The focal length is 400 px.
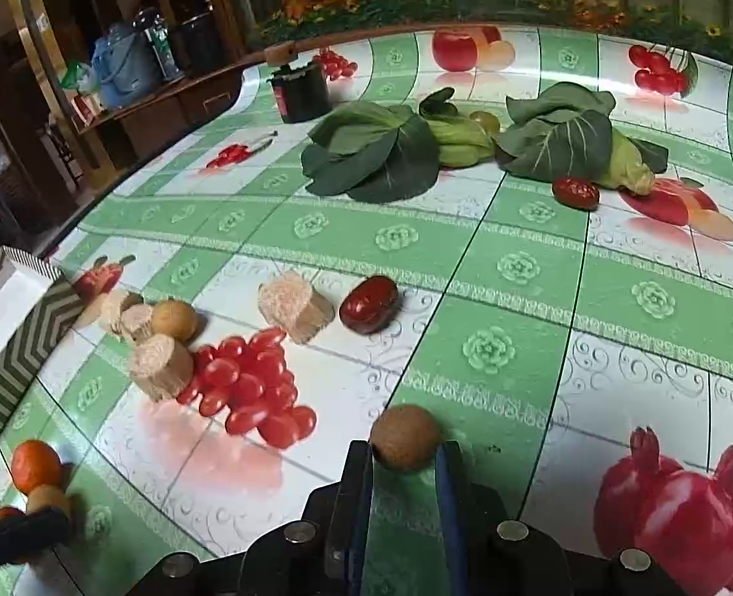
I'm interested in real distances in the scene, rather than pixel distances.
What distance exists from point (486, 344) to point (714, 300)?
12.6 cm

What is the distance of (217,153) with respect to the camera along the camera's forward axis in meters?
0.40

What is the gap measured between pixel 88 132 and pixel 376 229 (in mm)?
2175

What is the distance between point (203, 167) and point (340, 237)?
24.0cm

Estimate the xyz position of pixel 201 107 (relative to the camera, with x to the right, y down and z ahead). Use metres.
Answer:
(-0.606, -0.715, 1.276)

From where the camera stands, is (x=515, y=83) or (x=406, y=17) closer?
(x=515, y=83)

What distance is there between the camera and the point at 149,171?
0.43 meters

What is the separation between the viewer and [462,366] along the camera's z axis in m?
0.15

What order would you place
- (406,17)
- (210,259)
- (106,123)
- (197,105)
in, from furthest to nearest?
(106,123) → (197,105) → (406,17) → (210,259)

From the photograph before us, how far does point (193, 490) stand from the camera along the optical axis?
137 millimetres

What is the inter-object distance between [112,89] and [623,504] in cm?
185.3

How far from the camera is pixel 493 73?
14.17 inches

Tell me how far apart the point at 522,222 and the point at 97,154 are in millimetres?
2307

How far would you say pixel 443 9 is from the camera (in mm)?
917

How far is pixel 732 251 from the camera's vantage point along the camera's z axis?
166 mm

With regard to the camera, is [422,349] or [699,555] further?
[422,349]

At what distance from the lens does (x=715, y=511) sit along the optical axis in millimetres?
85

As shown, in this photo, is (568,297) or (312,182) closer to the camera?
(568,297)

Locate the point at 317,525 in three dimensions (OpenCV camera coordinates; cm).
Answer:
(-1.2, 4.9, 7.8)

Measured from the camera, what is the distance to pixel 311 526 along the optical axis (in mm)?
76

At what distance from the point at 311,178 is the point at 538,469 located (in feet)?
0.82

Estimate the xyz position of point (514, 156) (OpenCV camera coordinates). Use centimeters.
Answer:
(9.2, -9.3, 23.5)

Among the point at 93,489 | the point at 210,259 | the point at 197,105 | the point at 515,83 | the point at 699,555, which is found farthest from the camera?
the point at 197,105
